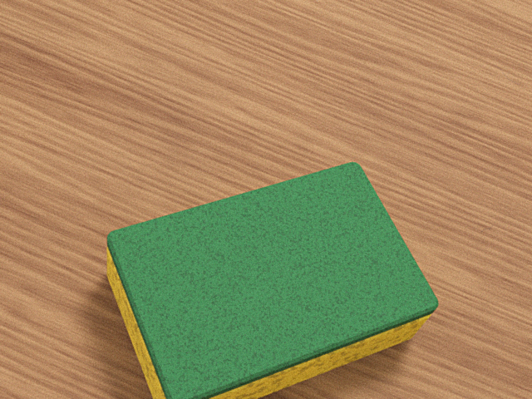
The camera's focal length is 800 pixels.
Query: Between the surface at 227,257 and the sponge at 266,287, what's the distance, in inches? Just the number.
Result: 0.7
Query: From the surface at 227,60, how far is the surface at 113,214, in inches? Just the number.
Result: 3.8
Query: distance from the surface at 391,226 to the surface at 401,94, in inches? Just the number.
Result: 3.8
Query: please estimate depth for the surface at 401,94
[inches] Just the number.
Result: 14.5
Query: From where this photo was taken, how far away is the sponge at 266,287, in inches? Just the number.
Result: 10.7
